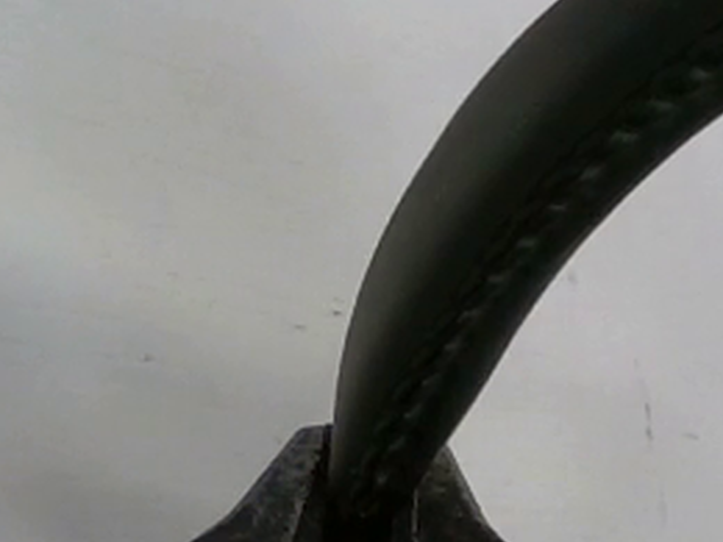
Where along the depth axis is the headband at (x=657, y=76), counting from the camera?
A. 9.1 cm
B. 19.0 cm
A.
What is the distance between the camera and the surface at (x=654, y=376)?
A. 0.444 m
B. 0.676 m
A.
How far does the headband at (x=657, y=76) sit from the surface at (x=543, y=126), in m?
0.011 m
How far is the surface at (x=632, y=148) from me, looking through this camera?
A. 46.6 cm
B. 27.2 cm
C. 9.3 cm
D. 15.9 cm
C.
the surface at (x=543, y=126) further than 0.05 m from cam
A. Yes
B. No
A.
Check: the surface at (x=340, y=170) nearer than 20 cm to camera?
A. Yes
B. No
B.
